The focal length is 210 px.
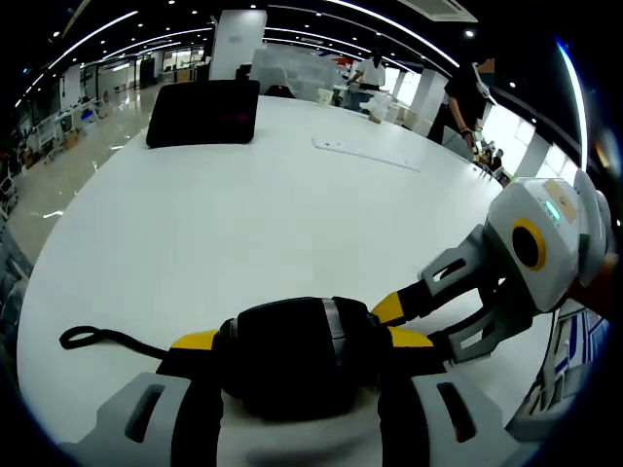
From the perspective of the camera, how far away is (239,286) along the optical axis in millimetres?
167

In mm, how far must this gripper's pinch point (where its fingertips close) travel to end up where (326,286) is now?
73

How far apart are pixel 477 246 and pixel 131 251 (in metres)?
0.312

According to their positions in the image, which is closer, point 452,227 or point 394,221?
point 394,221

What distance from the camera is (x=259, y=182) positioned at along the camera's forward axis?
27.5cm

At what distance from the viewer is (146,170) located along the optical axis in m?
0.251

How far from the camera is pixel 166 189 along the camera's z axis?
23.0 centimetres

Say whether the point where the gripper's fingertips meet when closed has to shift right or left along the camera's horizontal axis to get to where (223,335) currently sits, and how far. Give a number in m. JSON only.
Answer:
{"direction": "left", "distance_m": 0.042}

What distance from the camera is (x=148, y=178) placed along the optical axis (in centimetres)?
23.9

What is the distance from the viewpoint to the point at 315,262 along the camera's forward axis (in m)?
0.202

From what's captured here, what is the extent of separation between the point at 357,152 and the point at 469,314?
0.399 metres

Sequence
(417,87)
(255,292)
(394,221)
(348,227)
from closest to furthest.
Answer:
(255,292)
(348,227)
(394,221)
(417,87)

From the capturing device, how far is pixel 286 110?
603 millimetres

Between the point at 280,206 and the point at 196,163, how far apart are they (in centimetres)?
17.1

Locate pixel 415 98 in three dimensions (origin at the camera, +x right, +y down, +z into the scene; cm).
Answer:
(315.1, -400.1, 430.8)

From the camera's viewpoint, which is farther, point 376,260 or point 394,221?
point 394,221

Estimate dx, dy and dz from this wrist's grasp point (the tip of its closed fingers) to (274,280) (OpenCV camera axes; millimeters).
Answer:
(-32, -19, 63)

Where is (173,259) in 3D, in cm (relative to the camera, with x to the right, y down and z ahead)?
(-12.8, 2.2, 16.7)

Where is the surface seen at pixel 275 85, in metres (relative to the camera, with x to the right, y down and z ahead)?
(-0.154, -0.772, 0.825)

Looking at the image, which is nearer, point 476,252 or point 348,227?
point 476,252

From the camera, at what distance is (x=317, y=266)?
20.0cm

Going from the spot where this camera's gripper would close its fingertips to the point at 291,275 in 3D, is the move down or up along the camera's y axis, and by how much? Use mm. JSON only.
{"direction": "up", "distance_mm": 23}

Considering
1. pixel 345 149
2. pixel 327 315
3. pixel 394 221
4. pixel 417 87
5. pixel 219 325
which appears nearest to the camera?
pixel 327 315

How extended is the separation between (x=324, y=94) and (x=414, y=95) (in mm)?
5869

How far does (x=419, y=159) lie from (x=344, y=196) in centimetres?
45.7

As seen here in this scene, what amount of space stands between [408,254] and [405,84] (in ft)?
22.517

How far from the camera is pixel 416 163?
1.683ft
